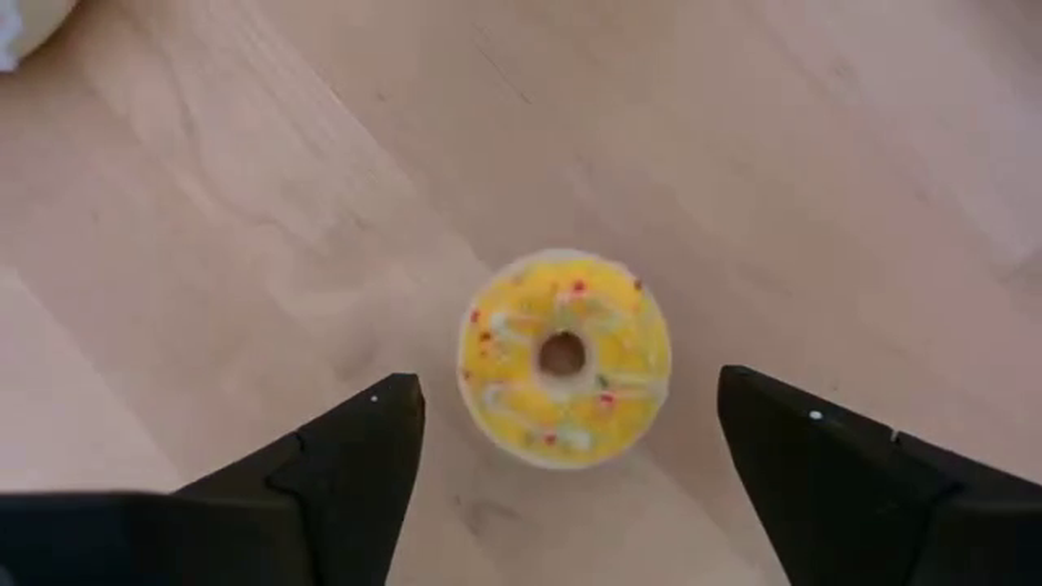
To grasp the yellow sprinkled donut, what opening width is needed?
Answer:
The width of the yellow sprinkled donut is 4.6 centimeters.
